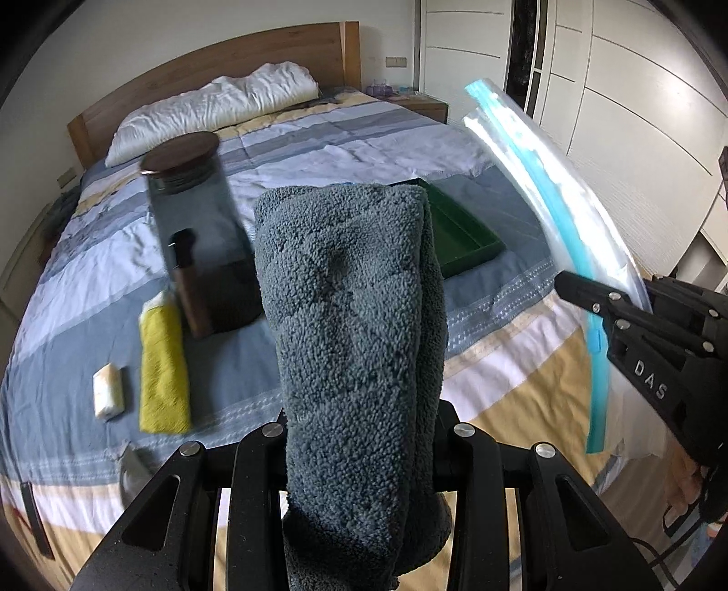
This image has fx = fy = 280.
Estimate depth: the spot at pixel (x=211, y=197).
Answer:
22.1cm
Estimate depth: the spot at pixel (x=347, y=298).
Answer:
7.6cm
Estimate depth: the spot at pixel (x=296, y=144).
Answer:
71.1cm
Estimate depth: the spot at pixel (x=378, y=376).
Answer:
6.7cm
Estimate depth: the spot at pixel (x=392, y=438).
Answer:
6.2cm
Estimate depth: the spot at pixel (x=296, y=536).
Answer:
5.6cm
